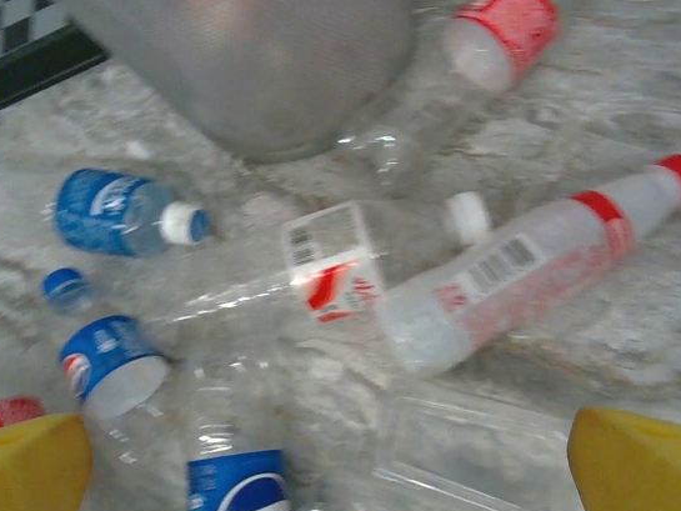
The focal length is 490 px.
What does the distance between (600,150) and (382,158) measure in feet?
0.485

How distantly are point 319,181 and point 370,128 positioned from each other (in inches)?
2.30

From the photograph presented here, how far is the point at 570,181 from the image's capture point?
1.074 ft

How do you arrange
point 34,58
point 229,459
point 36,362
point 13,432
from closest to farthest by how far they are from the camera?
1. point 13,432
2. point 229,459
3. point 36,362
4. point 34,58

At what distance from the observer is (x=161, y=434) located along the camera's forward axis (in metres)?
0.341

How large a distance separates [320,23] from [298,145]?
0.368 feet

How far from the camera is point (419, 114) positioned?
374mm

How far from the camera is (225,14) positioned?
0.242m

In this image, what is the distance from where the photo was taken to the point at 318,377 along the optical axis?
1.069ft

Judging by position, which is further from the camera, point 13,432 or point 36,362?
point 36,362

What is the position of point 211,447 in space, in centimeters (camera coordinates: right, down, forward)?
(-7.3, 10.9, 27.4)

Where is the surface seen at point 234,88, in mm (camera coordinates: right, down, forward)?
(-66, -104, 300)

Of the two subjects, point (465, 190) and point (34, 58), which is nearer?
point (465, 190)

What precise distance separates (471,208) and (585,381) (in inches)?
4.71

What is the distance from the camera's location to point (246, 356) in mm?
344

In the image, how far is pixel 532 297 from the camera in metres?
0.253

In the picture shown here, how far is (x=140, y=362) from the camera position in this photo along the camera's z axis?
317 mm

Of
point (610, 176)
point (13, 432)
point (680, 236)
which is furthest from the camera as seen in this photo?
point (610, 176)

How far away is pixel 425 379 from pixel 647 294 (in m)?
0.141

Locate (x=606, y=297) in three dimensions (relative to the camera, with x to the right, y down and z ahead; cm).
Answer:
(16.0, 2.6, 29.7)

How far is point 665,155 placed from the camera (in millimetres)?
317

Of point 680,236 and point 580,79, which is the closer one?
point 680,236

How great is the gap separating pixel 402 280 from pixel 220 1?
17.7cm
